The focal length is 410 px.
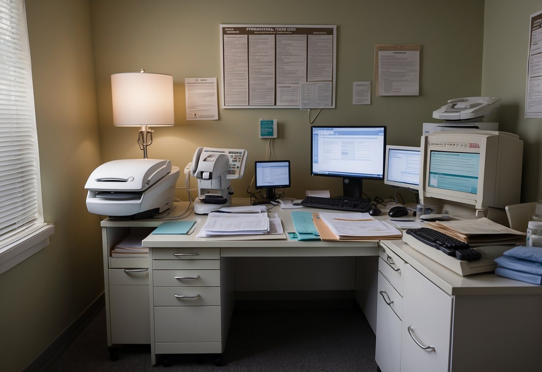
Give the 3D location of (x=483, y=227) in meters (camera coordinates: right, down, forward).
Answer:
(0.82, 0.16, 1.59)

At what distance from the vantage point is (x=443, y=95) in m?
2.80

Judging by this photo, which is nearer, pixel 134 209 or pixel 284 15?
pixel 134 209

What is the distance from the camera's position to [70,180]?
7.87 ft

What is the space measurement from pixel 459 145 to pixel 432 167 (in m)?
0.21

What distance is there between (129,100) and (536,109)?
2.23 metres

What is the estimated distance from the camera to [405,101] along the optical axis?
9.17 feet

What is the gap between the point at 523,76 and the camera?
7.47ft

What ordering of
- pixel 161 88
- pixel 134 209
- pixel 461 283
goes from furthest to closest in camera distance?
pixel 161 88, pixel 134 209, pixel 461 283

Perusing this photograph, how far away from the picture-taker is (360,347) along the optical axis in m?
2.33

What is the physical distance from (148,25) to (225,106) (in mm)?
729

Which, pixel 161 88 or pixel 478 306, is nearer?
pixel 478 306

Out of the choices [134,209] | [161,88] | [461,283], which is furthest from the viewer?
[161,88]

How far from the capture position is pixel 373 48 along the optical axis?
275 cm

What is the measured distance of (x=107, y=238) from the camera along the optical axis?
86.3 inches

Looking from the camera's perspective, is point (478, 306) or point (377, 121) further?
point (377, 121)

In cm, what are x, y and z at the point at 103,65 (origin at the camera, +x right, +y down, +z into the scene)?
(-112, -80, 274)

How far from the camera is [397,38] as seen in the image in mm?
2750

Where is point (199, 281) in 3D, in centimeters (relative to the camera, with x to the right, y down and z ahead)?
(-35, 47, 202)

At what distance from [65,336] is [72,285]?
280mm

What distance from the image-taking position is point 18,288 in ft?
6.22

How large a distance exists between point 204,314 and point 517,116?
2.03 metres

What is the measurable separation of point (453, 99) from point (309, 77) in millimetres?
918
